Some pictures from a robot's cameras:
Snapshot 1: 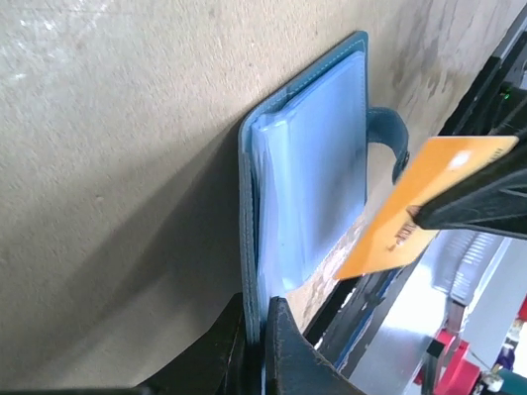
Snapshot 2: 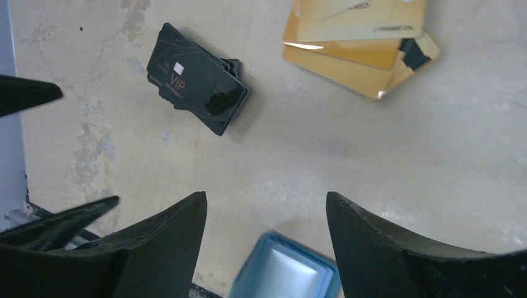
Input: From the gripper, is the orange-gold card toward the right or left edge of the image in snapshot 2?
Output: Right.
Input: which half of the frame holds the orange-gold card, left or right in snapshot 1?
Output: Right.
